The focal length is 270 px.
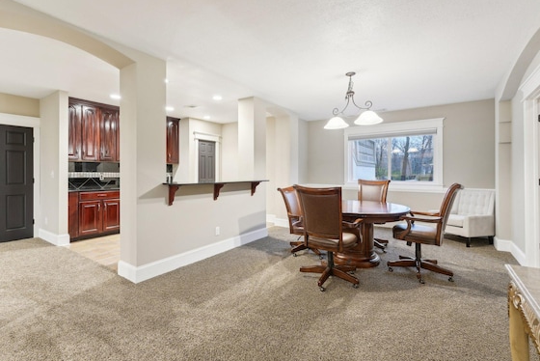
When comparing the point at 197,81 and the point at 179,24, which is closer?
the point at 179,24

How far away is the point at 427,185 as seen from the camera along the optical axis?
207 inches

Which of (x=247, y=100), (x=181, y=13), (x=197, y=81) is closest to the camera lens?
(x=181, y=13)

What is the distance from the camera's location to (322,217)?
269cm

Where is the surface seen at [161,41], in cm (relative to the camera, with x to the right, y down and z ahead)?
(-106, -136, 255)

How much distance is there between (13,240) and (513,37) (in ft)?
23.3

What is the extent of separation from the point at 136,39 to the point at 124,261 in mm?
2280

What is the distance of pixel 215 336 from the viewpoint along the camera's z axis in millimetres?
1903

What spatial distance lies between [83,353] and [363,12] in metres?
3.10

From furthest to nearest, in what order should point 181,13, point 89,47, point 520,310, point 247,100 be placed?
point 247,100, point 89,47, point 181,13, point 520,310

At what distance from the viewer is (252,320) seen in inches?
82.8

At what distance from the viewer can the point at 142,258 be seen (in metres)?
2.84

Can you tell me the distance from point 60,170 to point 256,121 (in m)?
3.25

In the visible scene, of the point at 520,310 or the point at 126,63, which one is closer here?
the point at 520,310

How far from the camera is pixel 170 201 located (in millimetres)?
3077

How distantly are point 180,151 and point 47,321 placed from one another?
4654 millimetres

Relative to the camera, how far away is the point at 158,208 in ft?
9.80

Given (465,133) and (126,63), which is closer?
(126,63)

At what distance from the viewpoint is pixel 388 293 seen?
2586 mm

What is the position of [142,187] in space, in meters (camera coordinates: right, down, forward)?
(-1.35, 0.07, 2.81)

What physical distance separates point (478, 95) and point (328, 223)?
3.84 m

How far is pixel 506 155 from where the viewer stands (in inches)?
163

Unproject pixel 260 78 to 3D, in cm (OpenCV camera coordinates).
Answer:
(-13, -139, 364)
